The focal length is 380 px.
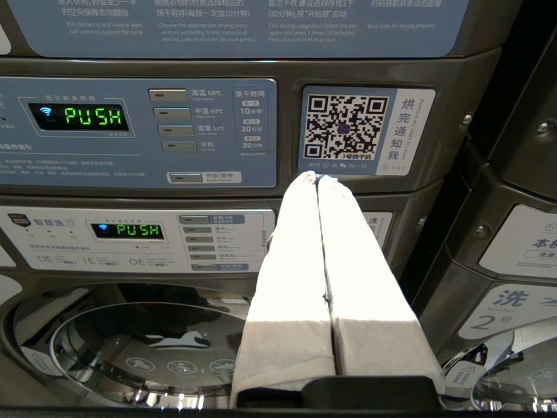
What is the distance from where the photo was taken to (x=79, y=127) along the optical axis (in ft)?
0.98

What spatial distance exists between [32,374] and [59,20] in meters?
0.74

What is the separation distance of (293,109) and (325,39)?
0.182ft

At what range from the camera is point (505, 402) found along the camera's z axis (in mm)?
767

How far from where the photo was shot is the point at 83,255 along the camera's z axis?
0.42 m

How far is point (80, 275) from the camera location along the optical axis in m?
0.45

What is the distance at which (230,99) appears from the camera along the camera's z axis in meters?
0.28

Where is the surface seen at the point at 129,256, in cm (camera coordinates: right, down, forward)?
(-16.2, 5.2, 41.9)

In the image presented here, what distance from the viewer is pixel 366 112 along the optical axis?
29.7 cm

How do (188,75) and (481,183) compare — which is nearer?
(188,75)

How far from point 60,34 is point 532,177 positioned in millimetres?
404

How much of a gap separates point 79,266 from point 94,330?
0.23m

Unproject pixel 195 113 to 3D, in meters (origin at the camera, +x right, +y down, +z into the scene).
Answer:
(-0.062, -0.071, 0.287)

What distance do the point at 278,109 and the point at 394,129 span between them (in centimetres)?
9.7

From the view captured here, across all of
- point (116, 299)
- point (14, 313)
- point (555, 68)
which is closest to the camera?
point (555, 68)

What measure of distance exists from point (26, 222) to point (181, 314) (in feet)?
0.84

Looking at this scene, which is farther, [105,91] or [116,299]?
[116,299]

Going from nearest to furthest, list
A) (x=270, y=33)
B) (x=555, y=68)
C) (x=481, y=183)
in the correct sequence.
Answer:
(x=270, y=33), (x=555, y=68), (x=481, y=183)

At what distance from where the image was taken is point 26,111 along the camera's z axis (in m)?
0.29

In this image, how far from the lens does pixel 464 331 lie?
55.3 centimetres

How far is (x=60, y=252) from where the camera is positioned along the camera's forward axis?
42.1 centimetres

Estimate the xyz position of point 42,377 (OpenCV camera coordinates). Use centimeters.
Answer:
(-45.2, 32.2, 73.2)

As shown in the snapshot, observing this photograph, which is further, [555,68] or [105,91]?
[555,68]
